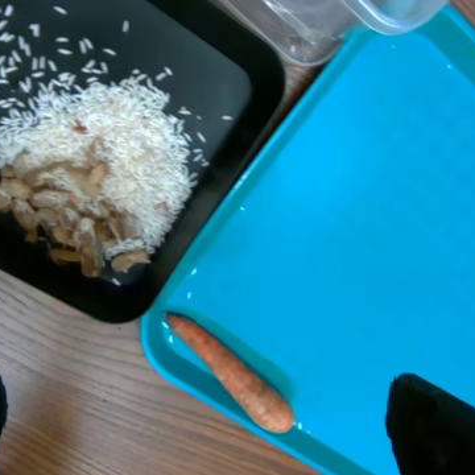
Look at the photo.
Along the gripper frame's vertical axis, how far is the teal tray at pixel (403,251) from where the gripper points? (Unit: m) It's 0.074 metres down.
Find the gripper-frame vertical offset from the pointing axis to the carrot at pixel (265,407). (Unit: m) Shift 0.167 metres down.
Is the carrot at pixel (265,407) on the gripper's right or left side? Right, I think.
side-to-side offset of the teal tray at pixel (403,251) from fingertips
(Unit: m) 0.150 metres right, more or less.
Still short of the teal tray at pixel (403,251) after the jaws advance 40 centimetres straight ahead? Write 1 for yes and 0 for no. 0
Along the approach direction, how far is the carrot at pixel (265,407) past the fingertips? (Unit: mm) 148 millimetres along the approach axis.
